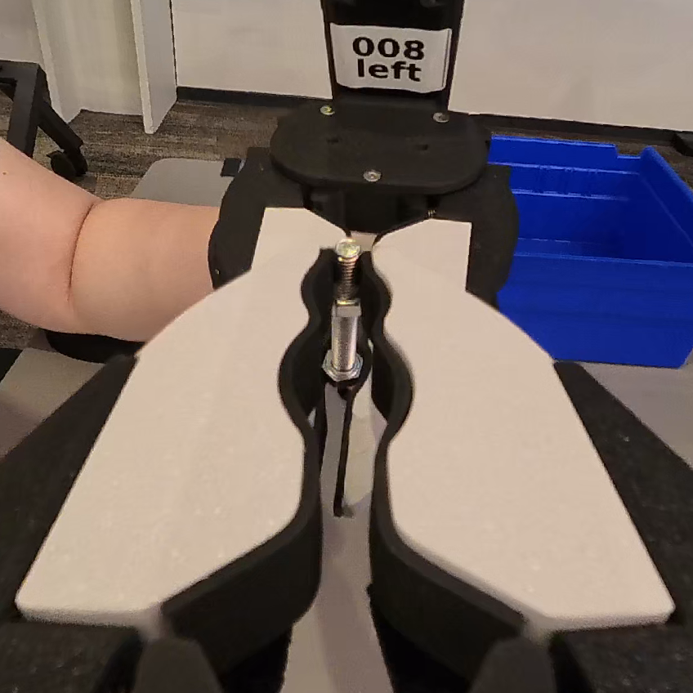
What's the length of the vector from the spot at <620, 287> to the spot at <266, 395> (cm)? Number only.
42.5

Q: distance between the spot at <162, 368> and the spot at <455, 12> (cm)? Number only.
15.9

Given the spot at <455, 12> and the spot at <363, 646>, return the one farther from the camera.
spot at <363, 646>

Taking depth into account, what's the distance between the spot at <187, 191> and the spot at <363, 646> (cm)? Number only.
50.5

